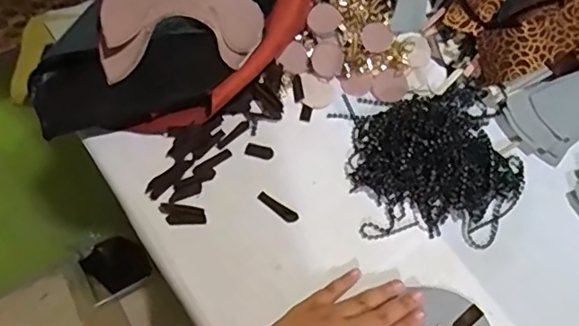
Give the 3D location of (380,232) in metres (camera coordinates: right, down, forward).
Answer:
(0.083, 0.064, 0.507)

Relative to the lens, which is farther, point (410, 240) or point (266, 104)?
point (266, 104)

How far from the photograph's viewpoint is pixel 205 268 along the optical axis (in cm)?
49.0

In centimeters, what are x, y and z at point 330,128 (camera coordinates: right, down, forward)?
(4.1, -3.5, 55.9)

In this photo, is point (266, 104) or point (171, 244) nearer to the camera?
point (171, 244)

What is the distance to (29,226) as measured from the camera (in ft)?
3.765

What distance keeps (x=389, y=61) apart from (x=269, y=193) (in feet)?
0.618

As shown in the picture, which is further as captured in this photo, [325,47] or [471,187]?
[325,47]

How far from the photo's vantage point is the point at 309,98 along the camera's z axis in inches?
22.46

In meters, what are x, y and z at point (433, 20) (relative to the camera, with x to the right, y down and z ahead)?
(0.154, -0.152, 0.590)

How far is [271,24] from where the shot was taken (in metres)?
0.556

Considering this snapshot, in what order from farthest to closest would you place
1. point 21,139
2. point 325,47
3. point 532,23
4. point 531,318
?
point 21,139 → point 325,47 → point 532,23 → point 531,318

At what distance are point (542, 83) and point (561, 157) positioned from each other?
3.08 inches

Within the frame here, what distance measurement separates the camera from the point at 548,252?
502mm

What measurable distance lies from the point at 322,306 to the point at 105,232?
0.971 metres

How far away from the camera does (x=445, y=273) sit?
49.3cm

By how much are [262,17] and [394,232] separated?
0.277m

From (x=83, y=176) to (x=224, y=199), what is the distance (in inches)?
28.19

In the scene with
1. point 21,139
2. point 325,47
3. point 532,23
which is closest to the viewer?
point 532,23

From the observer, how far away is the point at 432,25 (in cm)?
59.1

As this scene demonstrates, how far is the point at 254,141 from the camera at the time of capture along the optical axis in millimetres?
550

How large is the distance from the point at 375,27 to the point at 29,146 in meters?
0.639

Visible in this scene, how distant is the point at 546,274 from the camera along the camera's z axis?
1.623 feet
